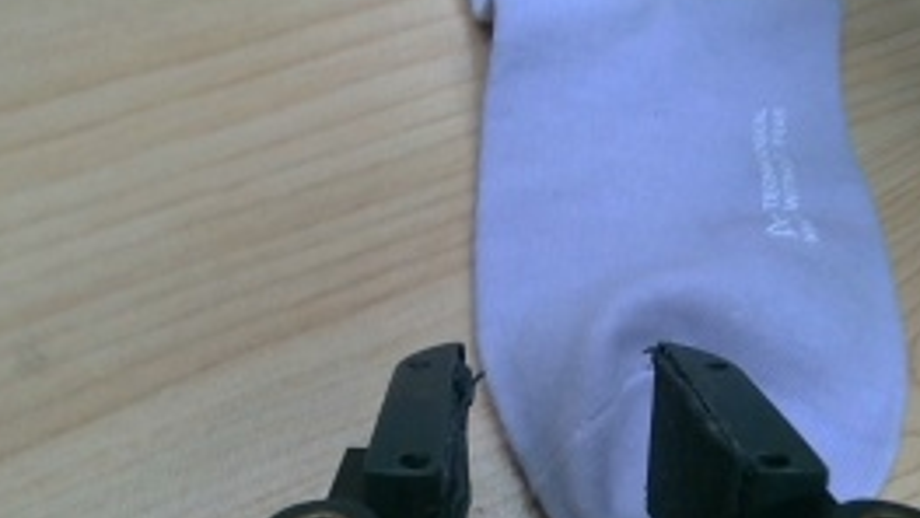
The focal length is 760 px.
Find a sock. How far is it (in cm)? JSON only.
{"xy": [680, 218], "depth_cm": 14.4}
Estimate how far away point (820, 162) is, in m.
0.161
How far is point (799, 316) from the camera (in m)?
0.114
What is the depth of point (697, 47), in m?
0.170
